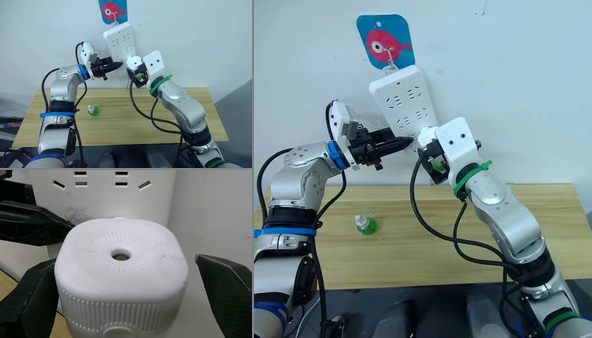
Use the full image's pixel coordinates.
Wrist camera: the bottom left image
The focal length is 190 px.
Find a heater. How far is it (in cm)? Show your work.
Position in the image: (121, 271)
Edge pixels: (57, 288), (185, 288)
Span in pixels = 185 − 57 = 128 px
True span ≈ 4.8 cm
Depth = focal length × true span ÷ span in pixels = 190 × 4.8 ÷ 128 = 7.1 cm
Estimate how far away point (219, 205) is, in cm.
13.6
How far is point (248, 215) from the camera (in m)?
0.132
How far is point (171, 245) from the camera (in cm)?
8.5
